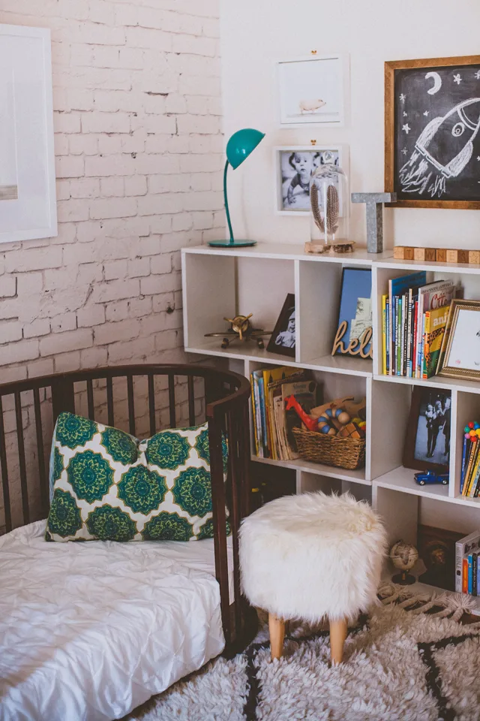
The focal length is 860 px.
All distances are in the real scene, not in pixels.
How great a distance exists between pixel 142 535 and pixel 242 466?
36 cm

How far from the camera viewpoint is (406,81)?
263 cm

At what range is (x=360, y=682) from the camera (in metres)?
2.17

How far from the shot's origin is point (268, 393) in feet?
9.39

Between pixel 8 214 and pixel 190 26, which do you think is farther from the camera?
pixel 190 26

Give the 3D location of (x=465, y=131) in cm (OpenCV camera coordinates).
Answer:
(67, -68, 254)

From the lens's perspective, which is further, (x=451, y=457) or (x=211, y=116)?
(x=211, y=116)

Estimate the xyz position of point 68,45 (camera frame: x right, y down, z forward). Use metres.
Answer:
(-0.52, -0.95, 2.60)

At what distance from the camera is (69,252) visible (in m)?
2.67

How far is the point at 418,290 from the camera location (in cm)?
254

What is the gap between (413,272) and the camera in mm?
2670

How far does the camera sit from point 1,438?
94.7 inches

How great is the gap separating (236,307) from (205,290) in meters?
0.20

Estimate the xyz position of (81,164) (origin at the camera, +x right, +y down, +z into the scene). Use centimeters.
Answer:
(-49, -61, 267)

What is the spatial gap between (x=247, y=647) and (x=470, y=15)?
75.3 inches

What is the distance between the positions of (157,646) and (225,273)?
59.3 inches

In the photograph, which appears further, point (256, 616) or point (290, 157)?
point (290, 157)

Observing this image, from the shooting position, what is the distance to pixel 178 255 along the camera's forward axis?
3053 millimetres

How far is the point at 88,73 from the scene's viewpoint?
8.75ft

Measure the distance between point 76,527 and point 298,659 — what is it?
704 millimetres

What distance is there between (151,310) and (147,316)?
30 millimetres
